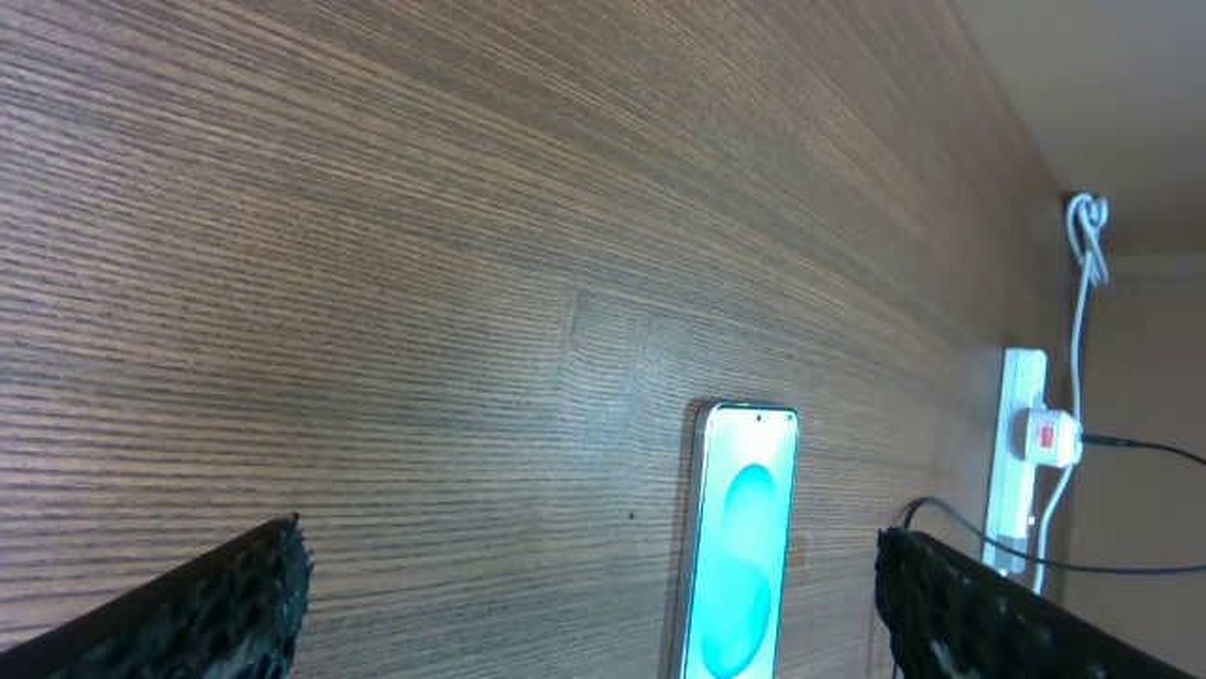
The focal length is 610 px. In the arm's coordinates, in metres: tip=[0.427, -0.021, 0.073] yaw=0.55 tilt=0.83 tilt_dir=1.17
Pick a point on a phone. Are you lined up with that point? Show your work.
Phone: at (747, 432)
Spot straight below the gripper: (376, 463)
Offset right in the image ≈ 0.160 m
Offset up in the image ≈ -0.008 m (measured in the arm's xy plane; from this camera angle, the point appears above the landing spot)
Image right, in the arm's axes = (cos(yaw), sin(yaw)) = (cos(0.55), sin(0.55)) = (0.853, 0.523)
Image up, in the arm's axes = (-sin(yaw), cos(yaw)) = (-0.523, 0.853)
Move = offset right * image right + offset up * image up = 0.160 * (0.853, 0.523) + (-0.008) * (-0.523, 0.853) = (0.141, 0.077) m
Goal = tip + move = (0.427, -0.021) + (0.141, 0.077) = (0.568, 0.056) m
Distance to move = sqrt(0.141^2 + 0.077^2) = 0.161 m
Lined up (within 0.02 m)? 0.161 >= 0.02, so no
